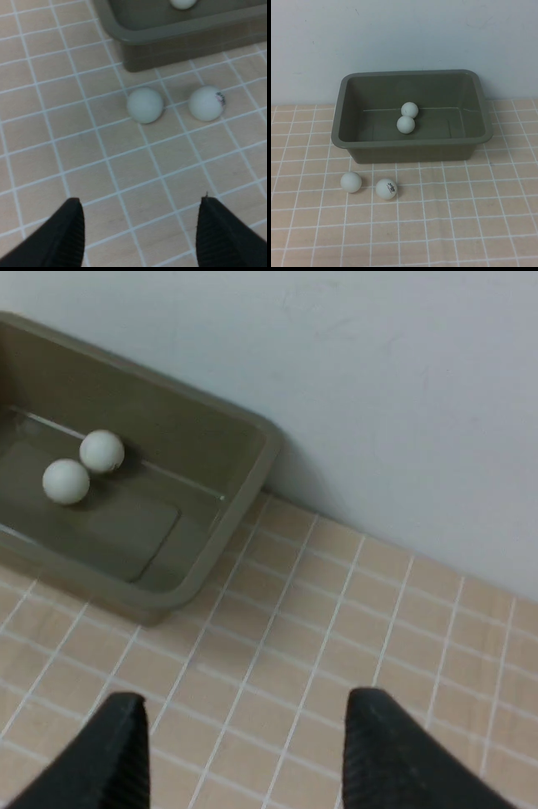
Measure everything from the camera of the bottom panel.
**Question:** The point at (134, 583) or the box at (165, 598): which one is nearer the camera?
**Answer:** box at (165, 598)

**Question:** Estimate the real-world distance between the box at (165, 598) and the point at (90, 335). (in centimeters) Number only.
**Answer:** 28.4

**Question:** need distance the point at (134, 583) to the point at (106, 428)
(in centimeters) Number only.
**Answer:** 16.8

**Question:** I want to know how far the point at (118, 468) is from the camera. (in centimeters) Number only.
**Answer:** 70.3

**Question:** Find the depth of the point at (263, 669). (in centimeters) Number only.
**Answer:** 60.1

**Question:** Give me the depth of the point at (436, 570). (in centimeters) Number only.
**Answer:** 69.8

